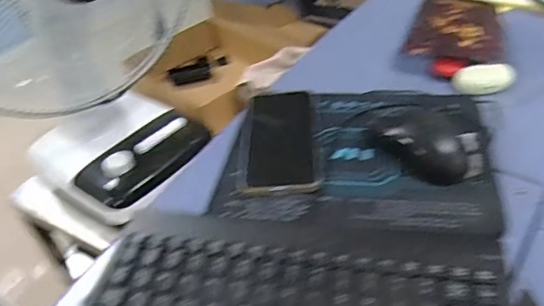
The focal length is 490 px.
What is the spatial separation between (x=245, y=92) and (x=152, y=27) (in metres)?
0.22

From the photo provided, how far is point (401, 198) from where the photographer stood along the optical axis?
432 mm

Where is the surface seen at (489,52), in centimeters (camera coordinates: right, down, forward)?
(27.4, -12.6, 61.0)

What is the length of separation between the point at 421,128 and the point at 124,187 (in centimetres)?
54.6

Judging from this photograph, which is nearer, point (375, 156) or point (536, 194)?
point (536, 194)

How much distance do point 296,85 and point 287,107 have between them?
17.1 centimetres

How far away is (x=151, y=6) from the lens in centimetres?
93.8

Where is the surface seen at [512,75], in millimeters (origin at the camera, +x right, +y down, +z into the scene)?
(289, -92, 581)

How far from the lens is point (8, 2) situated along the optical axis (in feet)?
2.45

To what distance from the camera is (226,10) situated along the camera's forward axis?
1.26 m

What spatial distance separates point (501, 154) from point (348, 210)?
159 millimetres

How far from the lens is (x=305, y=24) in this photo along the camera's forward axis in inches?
54.10

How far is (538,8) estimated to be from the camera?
66.2 centimetres

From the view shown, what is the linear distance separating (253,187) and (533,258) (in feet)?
0.78

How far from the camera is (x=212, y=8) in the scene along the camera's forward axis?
1.24m

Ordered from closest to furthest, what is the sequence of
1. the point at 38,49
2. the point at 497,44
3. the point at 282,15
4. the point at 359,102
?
1. the point at 359,102
2. the point at 497,44
3. the point at 38,49
4. the point at 282,15

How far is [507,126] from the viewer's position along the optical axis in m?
0.49

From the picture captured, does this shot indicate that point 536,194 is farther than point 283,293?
Yes

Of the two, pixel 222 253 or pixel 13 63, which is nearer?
pixel 222 253

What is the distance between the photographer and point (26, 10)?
30.50 inches

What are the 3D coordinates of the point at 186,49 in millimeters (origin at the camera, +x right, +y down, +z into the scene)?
(-210, -254, 1196)

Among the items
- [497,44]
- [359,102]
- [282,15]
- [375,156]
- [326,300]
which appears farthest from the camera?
[282,15]

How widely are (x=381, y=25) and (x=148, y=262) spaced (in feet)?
1.64
